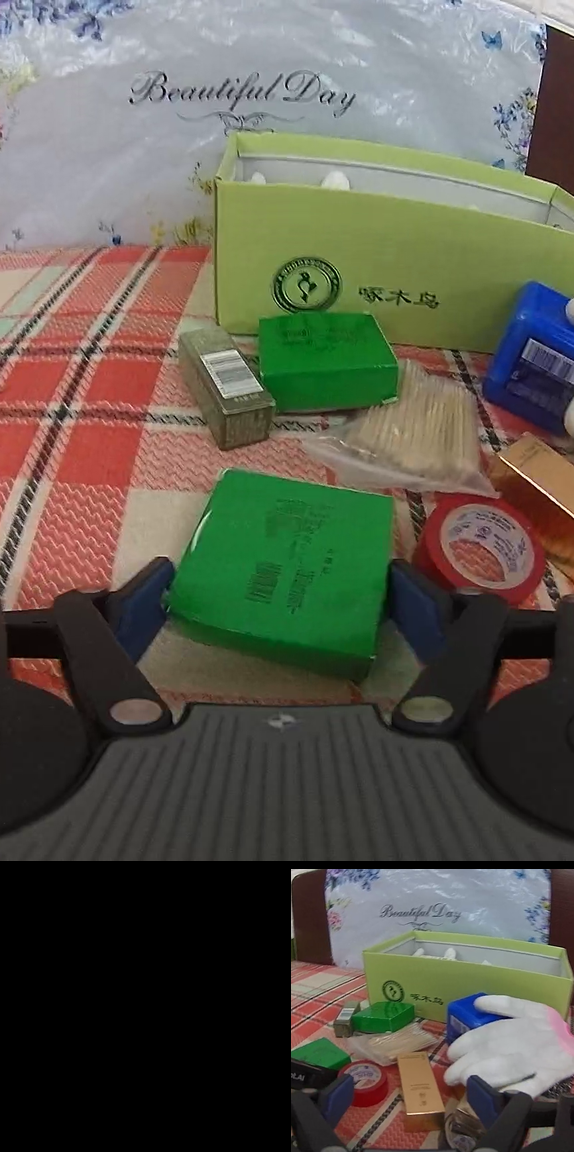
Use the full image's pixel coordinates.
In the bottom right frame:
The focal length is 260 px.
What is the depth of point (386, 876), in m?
0.463
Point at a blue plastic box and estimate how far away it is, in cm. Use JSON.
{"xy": [464, 1013], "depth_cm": 25.9}
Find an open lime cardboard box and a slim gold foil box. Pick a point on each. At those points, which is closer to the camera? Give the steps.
Open lime cardboard box: pixel (464, 989), depth ~ 30.7 cm
Slim gold foil box: pixel (421, 1088), depth ~ 20.9 cm
Depths: 20.9 < 30.7
Answer: slim gold foil box
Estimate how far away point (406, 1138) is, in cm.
19.1
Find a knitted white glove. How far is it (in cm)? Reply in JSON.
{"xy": [513, 1048], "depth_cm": 20.3}
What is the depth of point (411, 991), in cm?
34.8
